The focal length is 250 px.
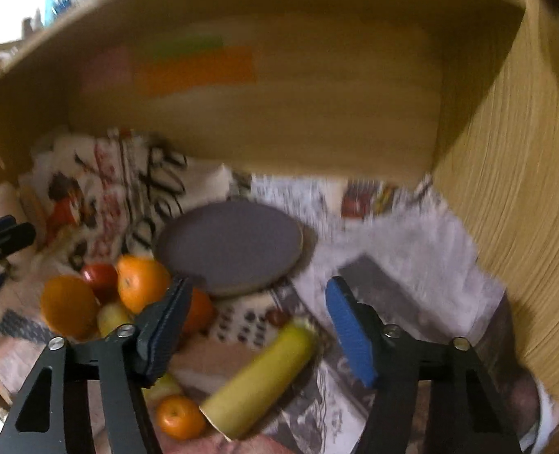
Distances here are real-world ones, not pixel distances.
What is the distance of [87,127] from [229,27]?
0.39 meters

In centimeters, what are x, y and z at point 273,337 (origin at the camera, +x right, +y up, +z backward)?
(-0.4, -10.3, -22.0)

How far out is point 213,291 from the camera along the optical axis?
246 millimetres

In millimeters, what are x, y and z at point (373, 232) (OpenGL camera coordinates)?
(143, -9, -366)

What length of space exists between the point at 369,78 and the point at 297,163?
19.4 cm

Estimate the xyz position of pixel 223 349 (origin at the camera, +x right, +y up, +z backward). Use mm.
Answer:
(-49, -110, -205)

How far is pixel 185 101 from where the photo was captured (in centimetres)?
38.3

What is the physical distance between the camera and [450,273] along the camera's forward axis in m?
0.28

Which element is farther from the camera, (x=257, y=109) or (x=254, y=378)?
(x=257, y=109)

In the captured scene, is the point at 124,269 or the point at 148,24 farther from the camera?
the point at 148,24

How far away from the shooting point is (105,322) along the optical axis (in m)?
0.18

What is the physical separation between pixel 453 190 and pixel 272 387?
0.35 m

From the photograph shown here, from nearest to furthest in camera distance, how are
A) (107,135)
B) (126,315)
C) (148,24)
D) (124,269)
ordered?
(126,315) < (124,269) < (148,24) < (107,135)

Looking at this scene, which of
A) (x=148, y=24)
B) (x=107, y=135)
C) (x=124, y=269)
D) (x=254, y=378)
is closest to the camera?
(x=254, y=378)

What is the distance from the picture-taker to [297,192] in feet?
1.45

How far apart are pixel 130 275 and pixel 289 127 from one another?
32.4 centimetres

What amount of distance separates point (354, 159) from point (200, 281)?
1.031 feet

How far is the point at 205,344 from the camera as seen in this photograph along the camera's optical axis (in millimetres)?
207

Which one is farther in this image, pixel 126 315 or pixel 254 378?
pixel 126 315

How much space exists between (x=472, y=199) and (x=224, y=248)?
0.34 meters

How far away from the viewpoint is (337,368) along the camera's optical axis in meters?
0.18

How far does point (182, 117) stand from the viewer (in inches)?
15.80

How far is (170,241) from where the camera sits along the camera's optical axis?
32.0 centimetres
